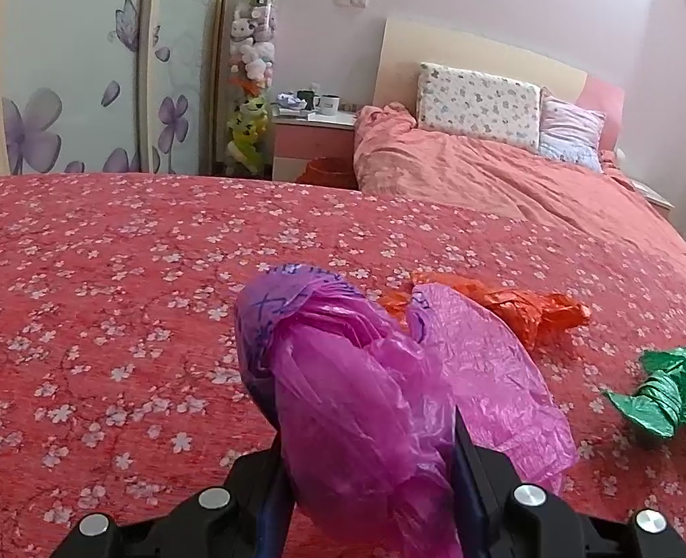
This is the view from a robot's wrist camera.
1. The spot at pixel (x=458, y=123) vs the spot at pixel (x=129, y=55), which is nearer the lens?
the spot at pixel (x=129, y=55)
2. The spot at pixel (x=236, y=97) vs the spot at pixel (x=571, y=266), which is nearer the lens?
the spot at pixel (x=571, y=266)
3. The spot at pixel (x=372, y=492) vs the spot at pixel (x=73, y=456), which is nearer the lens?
the spot at pixel (x=372, y=492)
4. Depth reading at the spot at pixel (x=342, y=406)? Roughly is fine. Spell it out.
eighty-six millimetres
